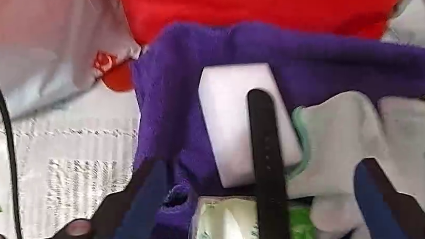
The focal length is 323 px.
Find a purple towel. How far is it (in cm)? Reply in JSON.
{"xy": [181, 113], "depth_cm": 22.3}
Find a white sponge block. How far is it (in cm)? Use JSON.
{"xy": [234, 103], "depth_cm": 21.0}
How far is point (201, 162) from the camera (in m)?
0.21
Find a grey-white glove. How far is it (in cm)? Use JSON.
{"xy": [344, 150], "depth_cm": 17.8}
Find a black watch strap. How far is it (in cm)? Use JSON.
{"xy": [270, 187], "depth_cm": 17.9}
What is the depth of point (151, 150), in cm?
19.2
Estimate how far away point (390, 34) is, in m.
0.32
